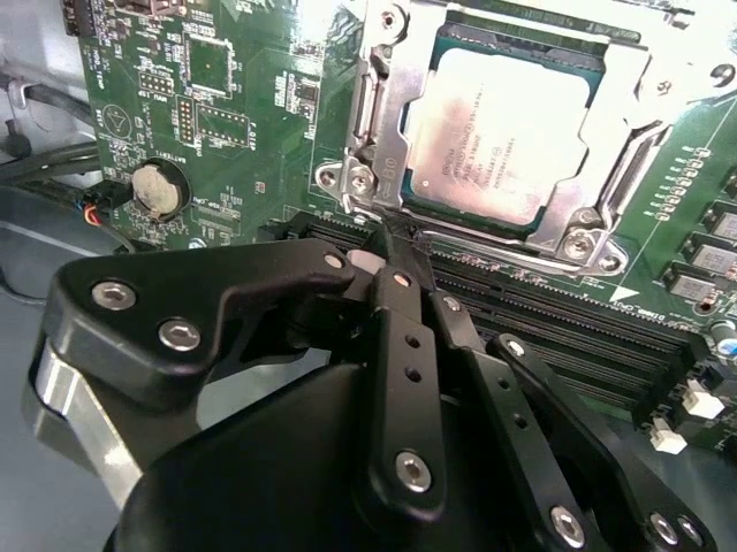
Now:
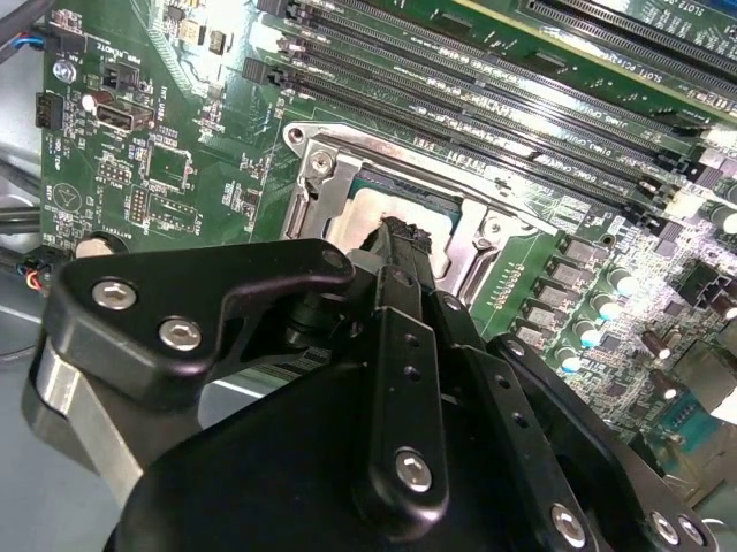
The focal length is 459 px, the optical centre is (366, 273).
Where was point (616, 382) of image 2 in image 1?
out of view
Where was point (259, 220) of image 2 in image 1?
[321, 121]
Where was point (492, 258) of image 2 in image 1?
[655, 139]
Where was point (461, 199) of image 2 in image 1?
[603, 47]
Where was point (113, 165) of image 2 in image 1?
[153, 73]
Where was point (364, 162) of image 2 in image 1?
[449, 10]
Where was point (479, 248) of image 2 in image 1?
[633, 127]
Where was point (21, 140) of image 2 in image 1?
[70, 65]
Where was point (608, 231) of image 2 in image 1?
out of view
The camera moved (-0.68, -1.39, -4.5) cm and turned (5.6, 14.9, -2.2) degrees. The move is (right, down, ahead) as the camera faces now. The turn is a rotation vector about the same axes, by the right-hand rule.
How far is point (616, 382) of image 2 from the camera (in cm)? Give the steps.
Match in image 1: out of view, so can't triangulate
Estimated depth: about 20.5 cm
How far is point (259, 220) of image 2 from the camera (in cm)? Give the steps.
Match in image 1: (321, 121)
Lens distortion: small
With the camera's turn undone = (321, 121) rotated by (-5.6, -14.9, 2.2) degrees = (203, 158)
Disparity in y = 158 - 220 = -62 px
Pixels from centre = 158 - 273 = -115 px
Depth = (focal length * move down - pixels from centre * move ahead) / disparity = (459 * (-1.39) - (-115) * (-4.5)) / (-62) = (-638.01 - 517.5) / (-62) = -1155.51 / (-62) = 18.6 cm
